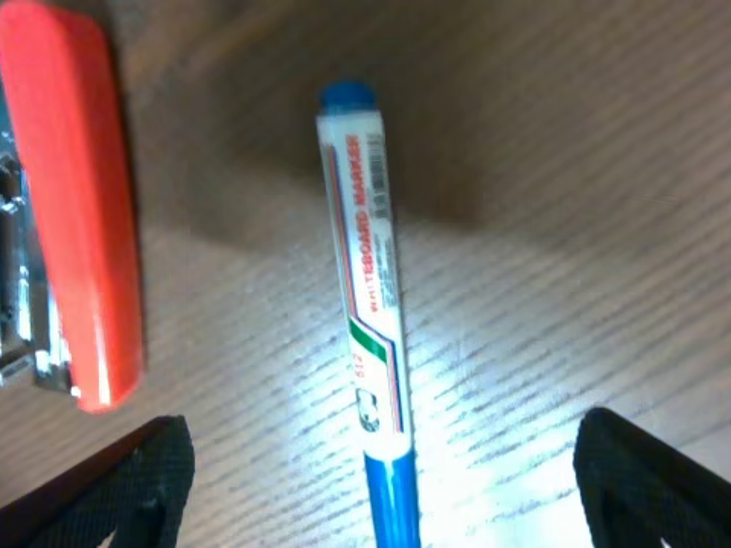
When the spot at (x=232, y=466) and the spot at (x=666, y=340) are compared by camera distance, the farther is the spot at (x=232, y=466).
The estimated depth of the spot at (x=539, y=344) from the camera is 14.2 centimetres.
The scene depth at the spot at (x=392, y=206) is 13.6 centimetres.
The spot at (x=63, y=201) sits 12.0 centimetres from the camera.
The distance from the camera to the spot at (x=404, y=233) is 13.7 centimetres.
